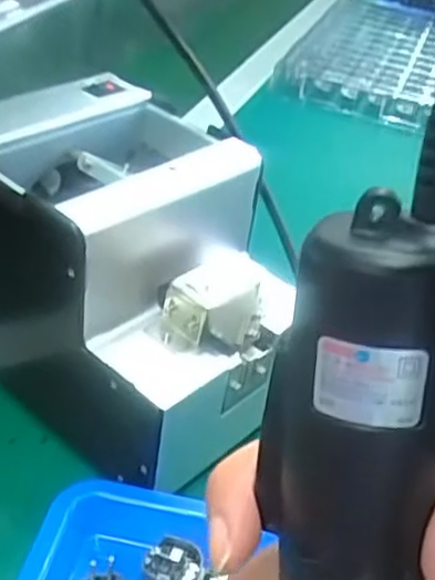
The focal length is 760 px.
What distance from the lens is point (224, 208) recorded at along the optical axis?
40.6 cm

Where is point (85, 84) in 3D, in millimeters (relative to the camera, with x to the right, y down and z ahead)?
(-74, -116, 438)

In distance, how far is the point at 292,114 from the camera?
2.833 feet

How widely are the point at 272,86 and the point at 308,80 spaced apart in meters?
0.043

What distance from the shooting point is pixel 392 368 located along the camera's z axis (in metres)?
0.142

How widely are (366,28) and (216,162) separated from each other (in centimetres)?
77.2

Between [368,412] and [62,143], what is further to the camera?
[62,143]

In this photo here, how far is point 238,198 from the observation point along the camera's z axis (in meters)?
0.407

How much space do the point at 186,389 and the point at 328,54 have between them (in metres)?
0.689

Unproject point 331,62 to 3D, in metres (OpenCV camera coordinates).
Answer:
(0.138, -0.274, 0.930)

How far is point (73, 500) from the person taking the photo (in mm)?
356

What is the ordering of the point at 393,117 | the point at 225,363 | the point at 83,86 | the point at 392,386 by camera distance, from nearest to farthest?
the point at 392,386 → the point at 225,363 → the point at 83,86 → the point at 393,117

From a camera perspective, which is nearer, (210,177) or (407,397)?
(407,397)

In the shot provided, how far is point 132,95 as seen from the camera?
44.0 centimetres

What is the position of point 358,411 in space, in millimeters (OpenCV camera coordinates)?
(27, 23, 146)

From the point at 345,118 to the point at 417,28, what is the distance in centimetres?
38.6

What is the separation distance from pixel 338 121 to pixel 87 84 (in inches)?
18.69

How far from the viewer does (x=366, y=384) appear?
5.67 inches

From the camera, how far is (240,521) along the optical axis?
0.577 ft

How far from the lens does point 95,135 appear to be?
42.6 centimetres

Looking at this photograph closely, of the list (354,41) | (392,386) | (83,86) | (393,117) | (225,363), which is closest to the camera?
(392,386)

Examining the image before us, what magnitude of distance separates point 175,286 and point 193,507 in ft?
0.354

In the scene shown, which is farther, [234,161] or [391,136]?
[391,136]
